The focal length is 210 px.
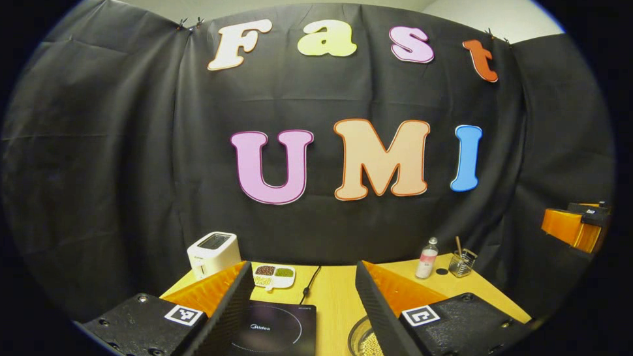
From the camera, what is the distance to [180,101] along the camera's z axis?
27.05 inches

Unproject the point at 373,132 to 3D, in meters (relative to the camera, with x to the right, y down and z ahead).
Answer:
(0.192, -0.171, 0.665)

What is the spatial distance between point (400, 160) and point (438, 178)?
0.589ft

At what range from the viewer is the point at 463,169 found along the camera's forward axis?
2.151ft

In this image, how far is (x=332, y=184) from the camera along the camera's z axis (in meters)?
0.706

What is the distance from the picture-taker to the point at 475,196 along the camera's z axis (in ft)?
2.223

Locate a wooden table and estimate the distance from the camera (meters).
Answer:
[338,305], 0.513 meters

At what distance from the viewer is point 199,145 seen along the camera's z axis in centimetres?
70.9

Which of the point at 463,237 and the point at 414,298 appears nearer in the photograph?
the point at 414,298

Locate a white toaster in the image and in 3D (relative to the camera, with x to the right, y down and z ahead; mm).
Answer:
(213, 252), at (-316, 267, 555)

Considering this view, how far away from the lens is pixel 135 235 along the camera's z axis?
21.89 inches

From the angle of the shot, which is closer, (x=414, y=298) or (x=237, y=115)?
(x=414, y=298)

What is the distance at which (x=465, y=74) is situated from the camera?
60.7 centimetres

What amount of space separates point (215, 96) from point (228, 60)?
0.608 ft

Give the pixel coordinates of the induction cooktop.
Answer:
[276,344]

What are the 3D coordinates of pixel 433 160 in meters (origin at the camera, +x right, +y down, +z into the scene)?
(0.428, -0.071, 0.674)

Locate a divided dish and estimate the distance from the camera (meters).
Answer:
(274, 274), 0.672 meters

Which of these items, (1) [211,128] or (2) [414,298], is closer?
(2) [414,298]

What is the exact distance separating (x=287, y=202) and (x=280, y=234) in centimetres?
14.6

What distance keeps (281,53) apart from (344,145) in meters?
0.466

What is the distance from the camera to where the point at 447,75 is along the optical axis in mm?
614
